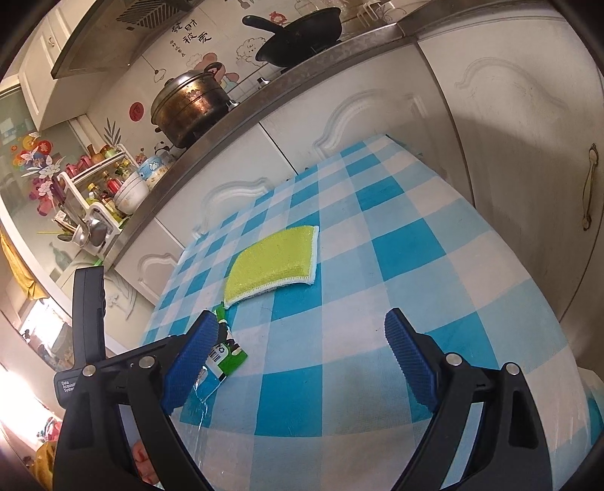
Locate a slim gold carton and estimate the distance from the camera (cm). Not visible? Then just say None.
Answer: None
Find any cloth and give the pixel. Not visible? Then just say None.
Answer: 273,262
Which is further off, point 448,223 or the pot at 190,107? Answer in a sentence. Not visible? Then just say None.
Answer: Between the pot at 190,107 and point 448,223, the one that lies farther from the camera is the pot at 190,107.
